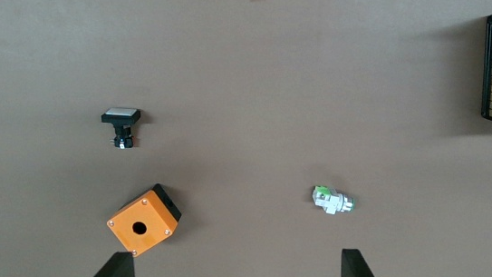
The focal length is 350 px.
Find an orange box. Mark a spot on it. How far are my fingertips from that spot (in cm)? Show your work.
Where the fingertips would meet: pixel (239, 258), depth ≈ 16.4 cm
Orange box: pixel (147, 221), depth ≈ 52.7 cm
Ahead = object depth - fingertip depth = 52.7 - 16.4 = 36.3 cm
Right of the fingertips ≈ -16.2 cm
Down from the fingertips ≈ 8.1 cm
Distance = sqrt(ahead^2 + right^2 + down^2) = sqrt(36.3^2 + (-16.2)^2 + 8.1^2) = 40.6 cm
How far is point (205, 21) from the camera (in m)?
0.53
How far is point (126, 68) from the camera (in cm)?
54.4
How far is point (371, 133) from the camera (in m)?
0.56
